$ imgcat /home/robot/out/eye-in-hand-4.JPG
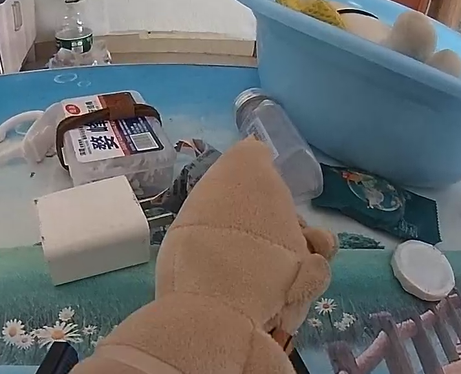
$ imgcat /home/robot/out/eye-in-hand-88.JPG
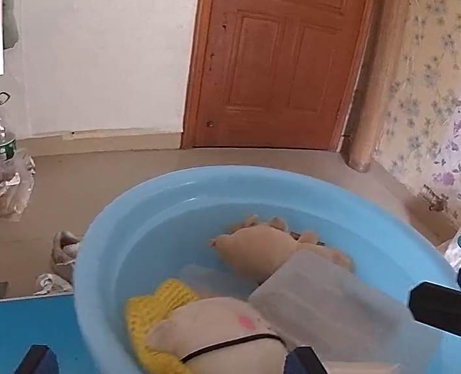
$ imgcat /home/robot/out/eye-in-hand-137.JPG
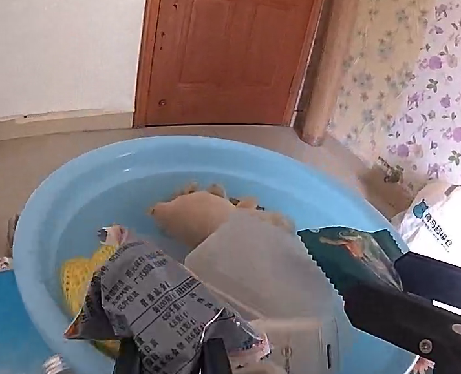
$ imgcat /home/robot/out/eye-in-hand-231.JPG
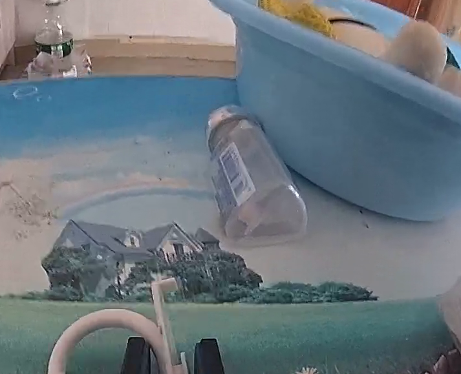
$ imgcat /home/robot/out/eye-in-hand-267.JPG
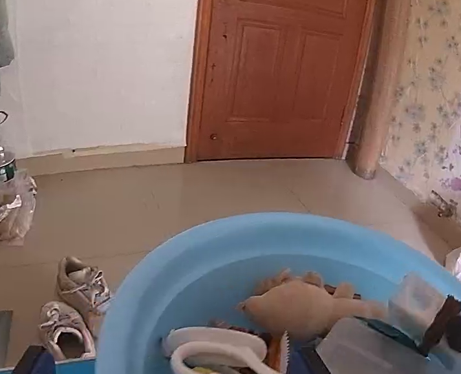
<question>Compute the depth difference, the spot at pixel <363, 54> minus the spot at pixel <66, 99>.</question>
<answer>40.7 cm</answer>
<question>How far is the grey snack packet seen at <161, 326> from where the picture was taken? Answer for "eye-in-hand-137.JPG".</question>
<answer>11.5 cm</answer>
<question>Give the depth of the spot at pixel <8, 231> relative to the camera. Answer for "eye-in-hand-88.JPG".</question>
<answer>112.3 cm</answer>
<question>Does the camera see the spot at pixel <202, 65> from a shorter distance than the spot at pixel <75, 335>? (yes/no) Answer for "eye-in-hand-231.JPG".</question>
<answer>no</answer>
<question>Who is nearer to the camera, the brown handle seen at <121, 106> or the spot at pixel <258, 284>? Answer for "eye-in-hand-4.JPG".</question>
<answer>the spot at pixel <258, 284></answer>
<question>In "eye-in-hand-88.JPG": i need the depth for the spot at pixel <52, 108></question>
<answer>149.7 cm</answer>
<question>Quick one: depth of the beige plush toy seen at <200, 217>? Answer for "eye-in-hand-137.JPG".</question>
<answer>30.0 cm</answer>
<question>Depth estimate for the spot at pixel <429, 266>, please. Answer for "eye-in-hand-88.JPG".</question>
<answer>26.8 cm</answer>
